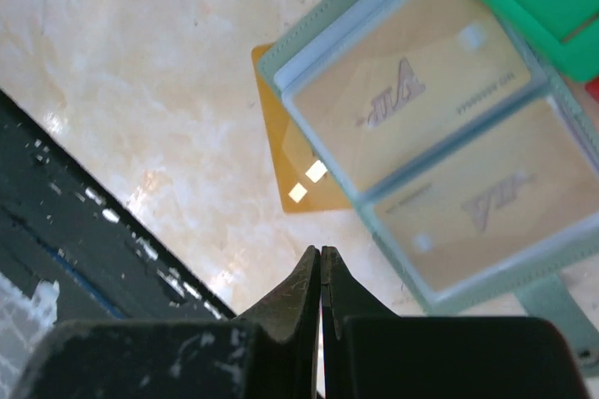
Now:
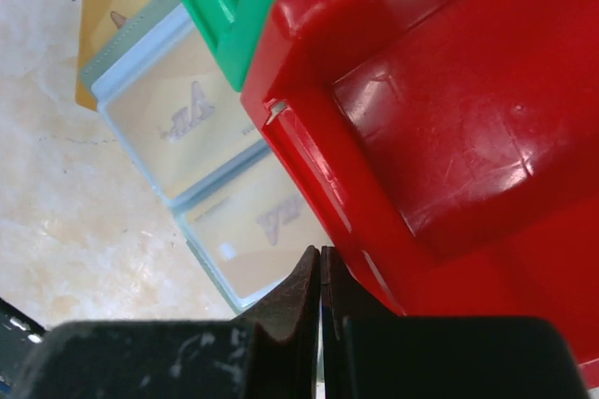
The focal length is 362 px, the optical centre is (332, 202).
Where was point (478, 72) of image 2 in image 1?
out of view
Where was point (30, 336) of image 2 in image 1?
[104, 212]
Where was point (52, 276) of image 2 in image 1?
[146, 146]
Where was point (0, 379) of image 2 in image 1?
[61, 253]
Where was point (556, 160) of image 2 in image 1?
out of view
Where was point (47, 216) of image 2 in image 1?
[158, 76]
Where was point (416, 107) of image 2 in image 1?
out of view
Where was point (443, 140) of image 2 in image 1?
out of view
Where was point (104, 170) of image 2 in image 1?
[246, 28]
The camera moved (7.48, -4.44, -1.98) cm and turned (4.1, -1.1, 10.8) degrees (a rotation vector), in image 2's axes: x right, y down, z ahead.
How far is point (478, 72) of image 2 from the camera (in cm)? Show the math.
Match in image 1: out of view, so can't triangulate
Estimated depth: about 14.1 cm
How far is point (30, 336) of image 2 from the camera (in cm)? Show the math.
Match in image 1: (104, 212)
Lens distortion: small
Corrected for the turn = (104, 212) rotated by (-4.1, 1.1, -10.8) degrees = (120, 279)
Parallax in x = 120 - 30 = 90 px
Pixels from centre = 120 - 332 = -212 px
Depth = (focal length * move right - pixels from centre * move ahead) / parallax = (362 * 7.48 - (-212) * (-1.98)) / 90 = (2707.76 - 419.76) / 90 = 2288 / 90 = 25.4 cm
